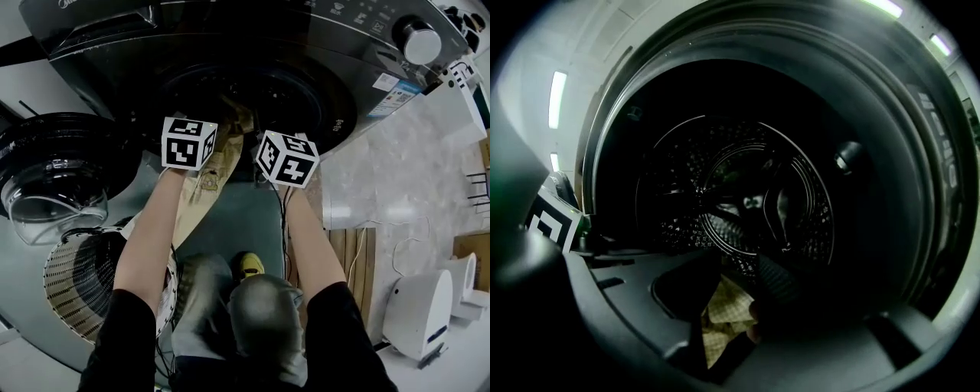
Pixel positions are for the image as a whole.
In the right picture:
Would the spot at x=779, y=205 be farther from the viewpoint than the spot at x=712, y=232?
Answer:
no
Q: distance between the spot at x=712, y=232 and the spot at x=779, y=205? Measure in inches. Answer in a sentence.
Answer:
distance from the spot at x=712, y=232 to the spot at x=779, y=205 is roughly 12.8 inches
